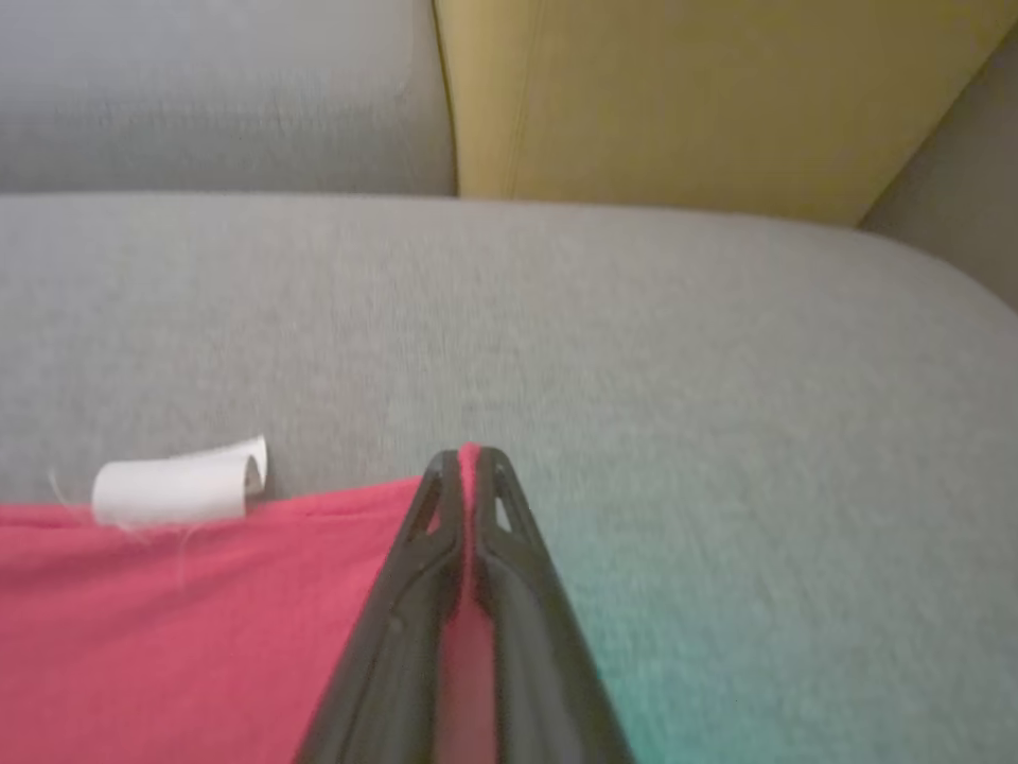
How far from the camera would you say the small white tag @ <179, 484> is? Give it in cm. 12.4cm
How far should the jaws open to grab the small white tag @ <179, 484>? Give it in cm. 1.7cm
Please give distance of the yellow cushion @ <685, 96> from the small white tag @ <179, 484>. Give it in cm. 32.6cm
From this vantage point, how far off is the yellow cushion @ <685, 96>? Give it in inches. 11.5in
